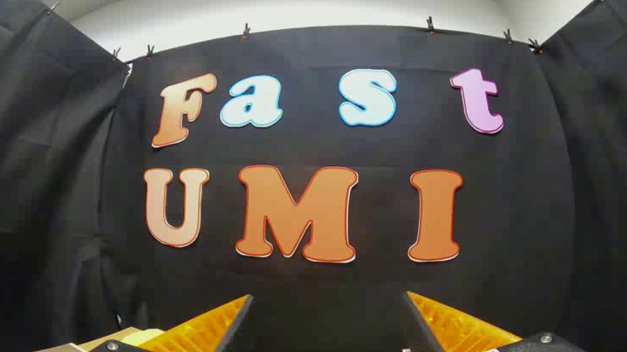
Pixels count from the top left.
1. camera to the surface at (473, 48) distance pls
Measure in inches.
The surface at (473, 48) sits about 34.2 in away.
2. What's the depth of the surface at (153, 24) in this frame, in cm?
Close to 135.4 cm.
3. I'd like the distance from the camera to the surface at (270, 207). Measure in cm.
Its depth is about 82.0 cm.
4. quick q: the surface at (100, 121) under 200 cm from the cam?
Yes.
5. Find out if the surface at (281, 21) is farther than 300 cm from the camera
No.
